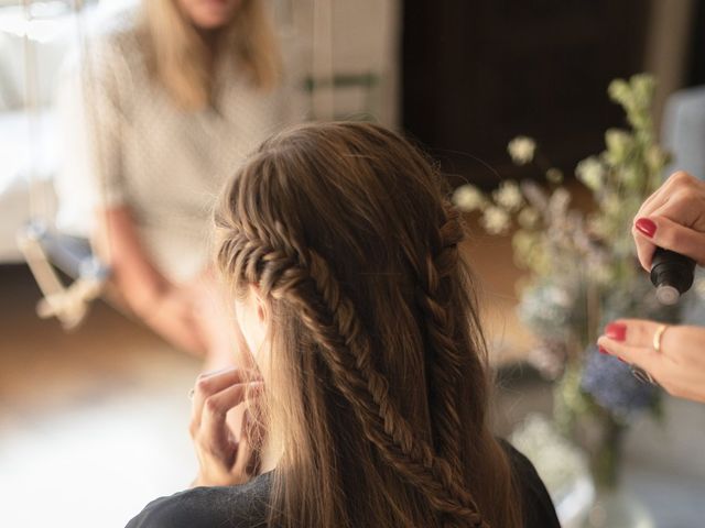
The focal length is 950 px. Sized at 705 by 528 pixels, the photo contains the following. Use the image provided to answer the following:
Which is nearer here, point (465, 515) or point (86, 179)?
point (465, 515)

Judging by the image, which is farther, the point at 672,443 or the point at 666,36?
the point at 666,36

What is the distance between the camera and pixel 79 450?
188 cm

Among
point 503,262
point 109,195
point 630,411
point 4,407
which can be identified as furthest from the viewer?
point 503,262

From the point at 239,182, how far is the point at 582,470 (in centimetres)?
100

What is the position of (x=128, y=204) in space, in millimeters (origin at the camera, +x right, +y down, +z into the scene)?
(-401, -107, 1699)

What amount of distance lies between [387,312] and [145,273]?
106 centimetres

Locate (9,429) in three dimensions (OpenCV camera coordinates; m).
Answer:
(-0.70, 0.34, 1.94)

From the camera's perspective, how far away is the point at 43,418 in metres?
1.97

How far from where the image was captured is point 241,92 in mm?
1738

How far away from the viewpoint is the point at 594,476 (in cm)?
143

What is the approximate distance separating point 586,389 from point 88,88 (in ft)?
3.11

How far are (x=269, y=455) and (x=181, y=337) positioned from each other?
1040mm

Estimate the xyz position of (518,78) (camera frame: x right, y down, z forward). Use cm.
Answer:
(52, -58, 299)

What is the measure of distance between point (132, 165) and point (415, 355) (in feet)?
3.64

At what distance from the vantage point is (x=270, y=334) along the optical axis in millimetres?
692

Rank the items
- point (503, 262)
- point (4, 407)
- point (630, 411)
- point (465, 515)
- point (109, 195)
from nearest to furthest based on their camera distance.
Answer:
point (465, 515) → point (630, 411) → point (109, 195) → point (4, 407) → point (503, 262)

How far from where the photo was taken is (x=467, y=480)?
75 cm

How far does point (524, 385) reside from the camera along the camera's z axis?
1938mm

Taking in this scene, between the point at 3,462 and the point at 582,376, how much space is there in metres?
1.16

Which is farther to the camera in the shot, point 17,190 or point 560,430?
point 17,190

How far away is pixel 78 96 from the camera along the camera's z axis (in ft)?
5.37

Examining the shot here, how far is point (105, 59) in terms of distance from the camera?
1.62m
